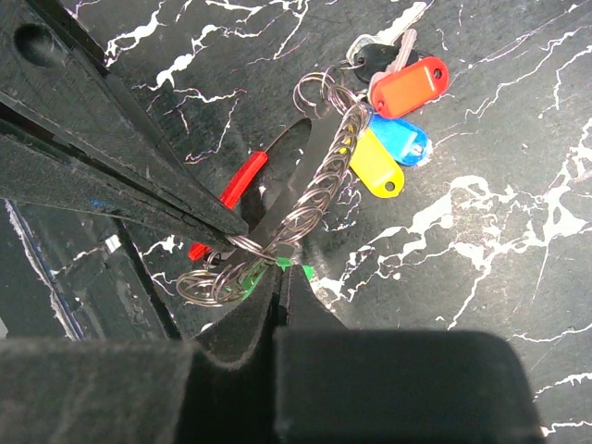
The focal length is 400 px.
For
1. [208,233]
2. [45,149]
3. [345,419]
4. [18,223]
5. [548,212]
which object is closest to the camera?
[345,419]

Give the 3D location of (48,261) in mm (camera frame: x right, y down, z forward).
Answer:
(-177, 28, 289)

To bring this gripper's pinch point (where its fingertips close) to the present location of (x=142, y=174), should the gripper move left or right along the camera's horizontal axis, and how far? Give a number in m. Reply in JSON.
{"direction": "left", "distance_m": 0.038}

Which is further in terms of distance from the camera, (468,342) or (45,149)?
(45,149)

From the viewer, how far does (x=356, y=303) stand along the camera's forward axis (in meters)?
0.245

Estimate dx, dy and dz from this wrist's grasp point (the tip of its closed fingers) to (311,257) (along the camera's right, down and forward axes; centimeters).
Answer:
(1.4, 0.3, 10.0)

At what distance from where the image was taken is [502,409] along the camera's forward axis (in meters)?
0.029

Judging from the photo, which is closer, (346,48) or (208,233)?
(208,233)

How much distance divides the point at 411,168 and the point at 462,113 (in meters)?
0.042

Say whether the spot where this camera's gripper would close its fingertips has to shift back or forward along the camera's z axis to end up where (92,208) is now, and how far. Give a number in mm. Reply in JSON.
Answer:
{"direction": "back", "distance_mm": 42}

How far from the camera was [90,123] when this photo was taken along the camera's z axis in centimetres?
10.0

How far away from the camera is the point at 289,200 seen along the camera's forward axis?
0.158 metres

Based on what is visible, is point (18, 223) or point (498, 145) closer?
point (498, 145)

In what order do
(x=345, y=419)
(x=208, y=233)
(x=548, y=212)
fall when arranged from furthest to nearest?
(x=548, y=212), (x=208, y=233), (x=345, y=419)

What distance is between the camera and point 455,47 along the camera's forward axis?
0.226 m

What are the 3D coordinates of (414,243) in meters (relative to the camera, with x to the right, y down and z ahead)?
(0.071, 0.013, 0.236)

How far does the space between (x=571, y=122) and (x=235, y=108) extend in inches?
7.63

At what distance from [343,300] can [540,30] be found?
18.9 centimetres

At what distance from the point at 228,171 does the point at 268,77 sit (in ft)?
0.208

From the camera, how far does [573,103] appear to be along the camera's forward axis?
8.46 inches

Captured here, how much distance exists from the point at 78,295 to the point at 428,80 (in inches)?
10.67

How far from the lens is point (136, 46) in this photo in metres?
0.265

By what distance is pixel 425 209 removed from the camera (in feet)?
0.767

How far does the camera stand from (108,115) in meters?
0.103

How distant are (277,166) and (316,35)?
0.082 metres

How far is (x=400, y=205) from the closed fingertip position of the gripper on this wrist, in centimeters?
11.3

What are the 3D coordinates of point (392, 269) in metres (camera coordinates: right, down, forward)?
(0.058, 0.029, 0.240)
